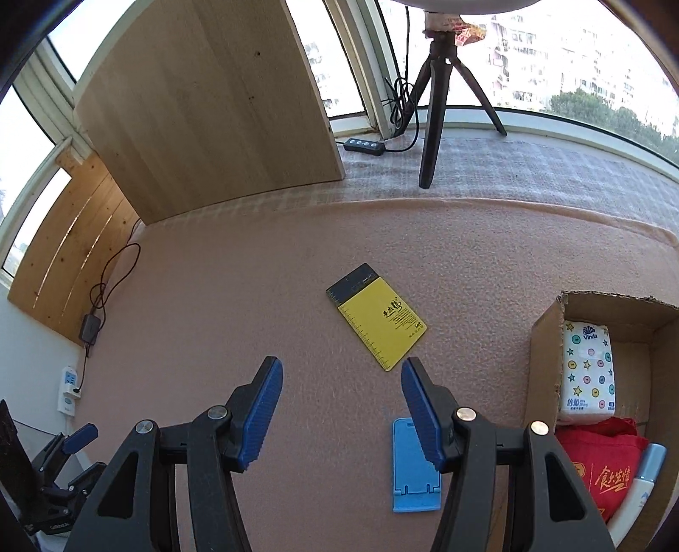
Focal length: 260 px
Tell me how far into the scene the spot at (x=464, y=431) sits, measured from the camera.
About 6.7cm from the camera.
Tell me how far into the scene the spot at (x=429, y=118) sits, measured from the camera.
About 23.3cm from the camera.
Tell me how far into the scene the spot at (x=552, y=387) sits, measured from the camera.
About 10.8cm from the camera.
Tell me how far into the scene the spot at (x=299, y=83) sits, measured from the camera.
About 22.7cm from the camera.
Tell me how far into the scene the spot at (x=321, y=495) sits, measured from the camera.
About 16.8cm from the camera.
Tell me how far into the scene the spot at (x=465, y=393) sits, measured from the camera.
About 17.4cm from the camera.
